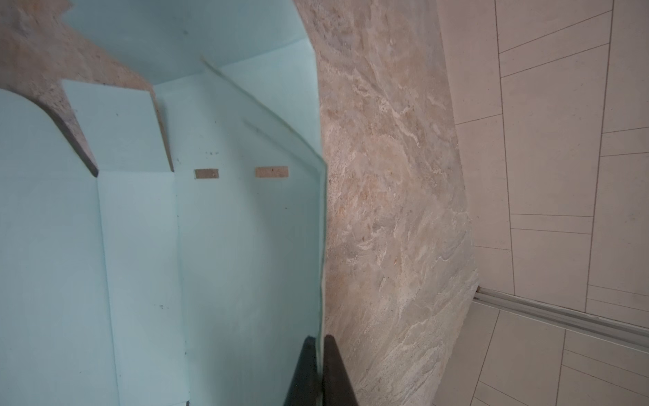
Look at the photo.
Input: Depth to the spot at (94, 290), please. (in centimeters)
Output: 12 cm
Input: What's the distance from my viewpoint to the spot at (577, 348)? (in centimeters)
Output: 52 cm
Input: The spot at (459, 126) is less than 100 cm from camera, true? (yes/no)
Output: yes
Input: depth from camera for the spot at (423, 171)
(in centimeters)
Output: 41 cm
Input: I'm trying to figure out how much farther back the spot at (534, 325) is than the spot at (137, 129). Any idea? (in centimeters)
Output: 45 cm
Input: what depth is the spot at (79, 75) at
(in centimeters)
Output: 13 cm
Input: The spot at (423, 171) is how far from the spot at (459, 126)? (in centimeters)
Output: 19 cm
